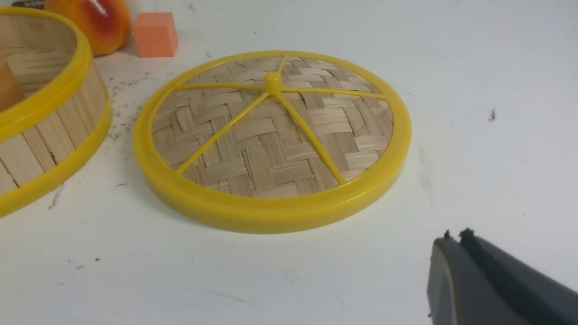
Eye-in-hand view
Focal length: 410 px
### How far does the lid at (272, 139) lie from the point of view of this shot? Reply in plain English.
The lid at (272, 139) is at a depth of 30.0 cm.

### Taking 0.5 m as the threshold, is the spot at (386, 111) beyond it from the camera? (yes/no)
No.

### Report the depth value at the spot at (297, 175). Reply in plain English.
The spot at (297, 175) lies at roughly 28.1 cm from the camera.

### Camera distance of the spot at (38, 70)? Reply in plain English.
Relative to the camera, the spot at (38, 70) sits at a depth of 36.9 cm.

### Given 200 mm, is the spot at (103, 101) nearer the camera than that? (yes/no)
No.

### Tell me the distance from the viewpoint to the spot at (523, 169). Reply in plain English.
The range from the camera to the spot at (523, 169) is 30.8 cm.

